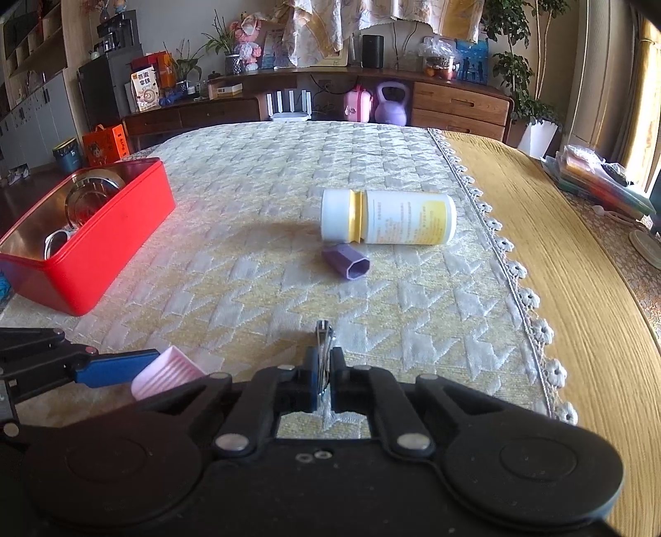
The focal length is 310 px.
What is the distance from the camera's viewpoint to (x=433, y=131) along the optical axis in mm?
501

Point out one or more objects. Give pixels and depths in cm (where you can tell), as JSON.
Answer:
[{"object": "small purple hexagonal cap", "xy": [347, 262], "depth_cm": 22.1}, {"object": "metal nail clipper", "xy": [324, 351]}, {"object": "red bin", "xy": [89, 243], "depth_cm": 20.3}]

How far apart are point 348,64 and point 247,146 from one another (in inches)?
59.04

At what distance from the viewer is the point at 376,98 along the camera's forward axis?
1.410 meters

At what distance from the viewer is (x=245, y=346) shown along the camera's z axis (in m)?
0.191

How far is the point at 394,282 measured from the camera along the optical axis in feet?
0.749

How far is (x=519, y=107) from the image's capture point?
112.5 cm

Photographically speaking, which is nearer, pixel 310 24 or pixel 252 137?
pixel 252 137

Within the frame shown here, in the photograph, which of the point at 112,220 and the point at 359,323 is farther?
the point at 112,220

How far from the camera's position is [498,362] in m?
0.174

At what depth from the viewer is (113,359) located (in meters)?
0.135

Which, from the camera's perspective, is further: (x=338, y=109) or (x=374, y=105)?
(x=338, y=109)

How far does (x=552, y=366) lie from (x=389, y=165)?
312 mm

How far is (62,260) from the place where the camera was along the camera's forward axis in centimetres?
17.5

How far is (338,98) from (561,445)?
198.8 cm

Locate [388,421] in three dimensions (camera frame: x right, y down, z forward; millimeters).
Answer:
(14, 32, 64)

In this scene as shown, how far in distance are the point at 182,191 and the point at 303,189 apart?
0.160m

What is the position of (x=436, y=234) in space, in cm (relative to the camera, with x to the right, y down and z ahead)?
(9.0, -3.9, 23.4)
